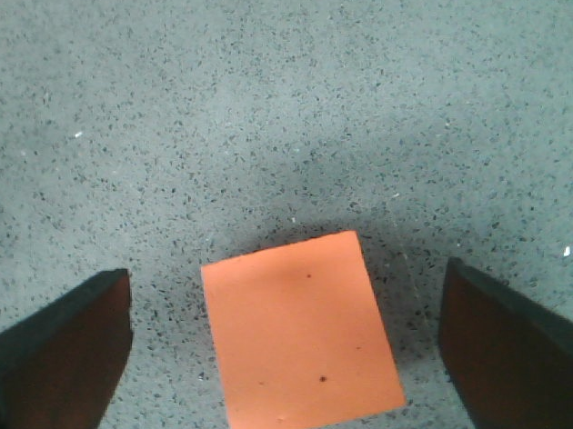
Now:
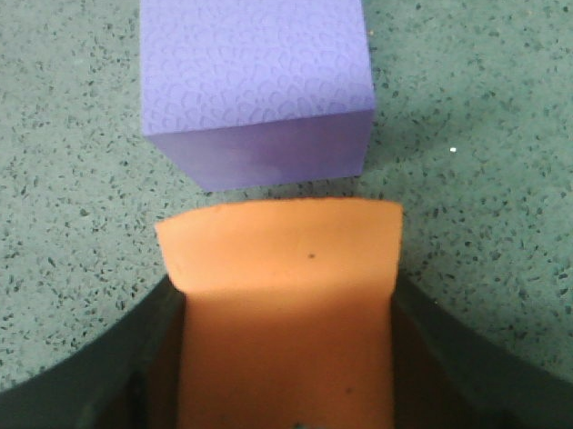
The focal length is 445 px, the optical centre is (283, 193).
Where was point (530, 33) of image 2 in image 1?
[80, 169]
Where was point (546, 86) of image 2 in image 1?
[86, 208]
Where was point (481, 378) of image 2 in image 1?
on the gripper
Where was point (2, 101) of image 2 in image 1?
out of view
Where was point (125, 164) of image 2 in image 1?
out of view
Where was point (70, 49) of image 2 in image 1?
out of view
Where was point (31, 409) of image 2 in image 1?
on the gripper
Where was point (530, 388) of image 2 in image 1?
on the gripper
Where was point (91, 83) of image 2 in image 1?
out of view
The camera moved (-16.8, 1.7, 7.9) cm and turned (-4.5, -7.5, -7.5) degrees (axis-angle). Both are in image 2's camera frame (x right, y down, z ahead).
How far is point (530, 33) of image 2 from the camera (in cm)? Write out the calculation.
Match in image 1: (80, 169)
Lens distortion: small
Corrected for the turn = (80, 169) rotated by (4.5, 7.5, 7.5) degrees = (152, 114)
Parallax in x = 152 − 530 = -378 px
Pixels from centre = 152 − 283 = -131 px
Depth = (focal length × move right − pixels from centre × move ahead) / parallax = (445 × (-16.8) − (-131) × 7.9) / (-378) = (-7476 − (-1034.9)) / (-378) = -6441.1 / (-378) = 17.0 cm
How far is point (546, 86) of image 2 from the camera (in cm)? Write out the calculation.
Match in image 1: (86, 208)
Lens distortion: small
Corrected for the turn = (86, 208) rotated by (4.5, 7.5, 7.5) degrees = (154, 152)
Parallax in x = 154 − 546 = -392 px
Pixels from centre = 154 − 283 = -129 px
Depth = (focal length × move right − pixels from centre × move ahead) / parallax = (445 × (-16.8) − (-129) × 7.9) / (-392) = (-7476 − (-1019.1)) / (-392) = -6456.9 / (-392) = 16.5 cm
